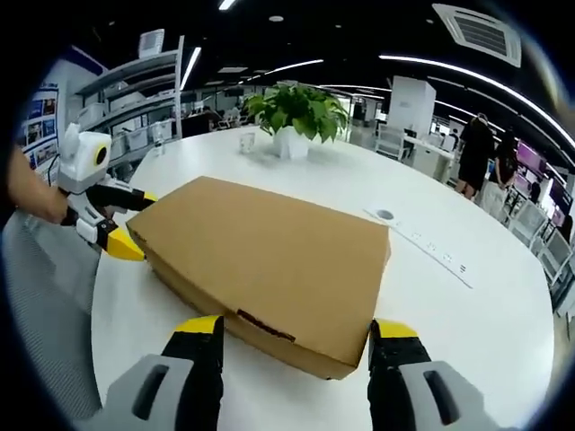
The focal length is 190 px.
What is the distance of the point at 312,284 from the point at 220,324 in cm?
6.5

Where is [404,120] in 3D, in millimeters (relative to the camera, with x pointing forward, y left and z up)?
(3838, -2921, 2952)

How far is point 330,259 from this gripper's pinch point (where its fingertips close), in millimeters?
38

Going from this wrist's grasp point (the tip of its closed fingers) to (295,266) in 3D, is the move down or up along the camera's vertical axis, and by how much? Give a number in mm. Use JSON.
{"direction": "up", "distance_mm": 30}

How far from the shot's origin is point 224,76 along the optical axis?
457.2 centimetres

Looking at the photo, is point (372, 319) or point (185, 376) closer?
point (185, 376)

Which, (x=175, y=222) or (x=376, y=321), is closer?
(x=376, y=321)

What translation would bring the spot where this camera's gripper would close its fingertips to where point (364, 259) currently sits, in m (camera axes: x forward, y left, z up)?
(0.013, -0.042, 0.033)

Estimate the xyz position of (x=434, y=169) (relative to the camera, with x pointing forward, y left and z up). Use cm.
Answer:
(216.9, -206.9, 91.9)

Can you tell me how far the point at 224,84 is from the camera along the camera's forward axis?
480.0 cm

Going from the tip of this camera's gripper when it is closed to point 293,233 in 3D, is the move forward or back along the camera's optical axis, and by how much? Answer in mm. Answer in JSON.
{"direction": "forward", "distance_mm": 35}

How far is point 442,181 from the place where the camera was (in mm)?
2262

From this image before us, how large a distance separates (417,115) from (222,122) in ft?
17.34

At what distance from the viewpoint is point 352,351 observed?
8.6cm

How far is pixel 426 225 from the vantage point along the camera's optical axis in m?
0.38

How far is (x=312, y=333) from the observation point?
0.310ft

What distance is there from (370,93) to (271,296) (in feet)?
22.49

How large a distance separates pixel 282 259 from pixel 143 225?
0.17m

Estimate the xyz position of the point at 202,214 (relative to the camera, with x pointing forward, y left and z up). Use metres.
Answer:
(0.183, 0.098, 0.018)

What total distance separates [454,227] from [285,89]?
2.091ft

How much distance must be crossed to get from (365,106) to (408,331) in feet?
22.03

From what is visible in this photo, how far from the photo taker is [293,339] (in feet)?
0.30

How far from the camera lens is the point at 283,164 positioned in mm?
621

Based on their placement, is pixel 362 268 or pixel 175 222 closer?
pixel 362 268

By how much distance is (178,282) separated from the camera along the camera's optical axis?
0.14 metres

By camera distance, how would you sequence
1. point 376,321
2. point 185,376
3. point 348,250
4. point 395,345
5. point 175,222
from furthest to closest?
point 175,222, point 348,250, point 376,321, point 395,345, point 185,376

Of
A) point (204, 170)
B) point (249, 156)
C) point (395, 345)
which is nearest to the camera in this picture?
point (395, 345)
